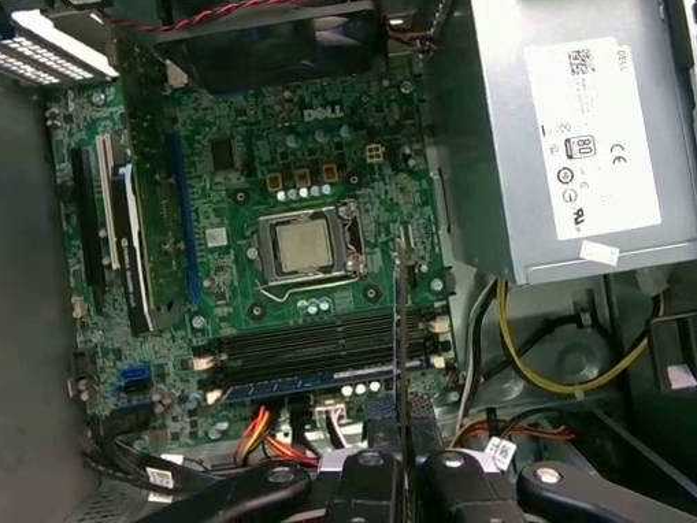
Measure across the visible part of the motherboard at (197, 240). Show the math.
True size ~ 24.1 cm
Edge pixels: (67, 253), (435, 218)
Apparent size = sqrt((435 - 67)**2 + (253 - 218)**2) = 370 px
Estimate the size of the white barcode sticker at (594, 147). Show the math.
True size ~ 7.6 cm
Edge pixels: (576, 44), (610, 231)
Apparent size = sqrt((610 - 576)**2 + (231 - 44)**2) = 190 px
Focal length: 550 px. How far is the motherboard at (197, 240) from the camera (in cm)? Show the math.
Depth = focal length * true size / apparent size = 550 * 24.1 / 370 = 35.8 cm
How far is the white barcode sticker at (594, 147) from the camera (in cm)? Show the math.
Depth = focal length * true size / apparent size = 550 * 7.6 / 190 = 22.0 cm
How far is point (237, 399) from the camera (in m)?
0.322
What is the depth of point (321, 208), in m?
0.352
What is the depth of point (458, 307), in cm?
36.1
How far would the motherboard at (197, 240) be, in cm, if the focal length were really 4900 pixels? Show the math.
Depth = focal length * true size / apparent size = 4900 * 24.1 / 370 = 319.2 cm
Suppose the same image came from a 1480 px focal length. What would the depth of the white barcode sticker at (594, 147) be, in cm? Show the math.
Depth = focal length * true size / apparent size = 1480 * 7.6 / 190 = 59.2 cm
